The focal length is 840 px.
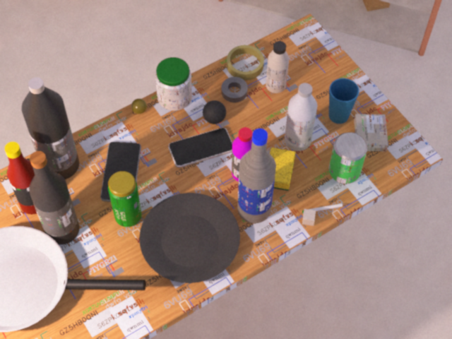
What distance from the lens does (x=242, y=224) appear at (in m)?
1.883

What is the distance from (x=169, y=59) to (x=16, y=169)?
18.08 inches

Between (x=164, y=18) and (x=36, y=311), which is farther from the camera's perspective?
(x=164, y=18)

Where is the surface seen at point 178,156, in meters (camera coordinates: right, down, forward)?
(-0.111, -0.030, 1.965)

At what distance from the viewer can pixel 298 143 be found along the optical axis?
1959mm

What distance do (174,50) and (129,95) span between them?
25.5 centimetres

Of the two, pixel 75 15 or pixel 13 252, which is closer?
pixel 13 252

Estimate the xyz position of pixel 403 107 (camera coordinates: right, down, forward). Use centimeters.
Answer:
(62.3, -21.7, 296.1)

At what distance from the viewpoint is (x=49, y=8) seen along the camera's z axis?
3183 mm

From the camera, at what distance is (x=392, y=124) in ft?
6.649

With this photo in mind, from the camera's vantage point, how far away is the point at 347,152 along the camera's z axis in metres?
1.855

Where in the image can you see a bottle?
(20,176)

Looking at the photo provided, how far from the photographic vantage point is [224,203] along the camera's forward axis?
1912 millimetres

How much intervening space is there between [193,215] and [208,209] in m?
0.037

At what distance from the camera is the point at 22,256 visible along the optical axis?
1835 millimetres

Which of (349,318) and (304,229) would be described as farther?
(349,318)

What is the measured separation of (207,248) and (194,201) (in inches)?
4.57

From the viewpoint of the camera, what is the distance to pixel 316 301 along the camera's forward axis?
2583 millimetres
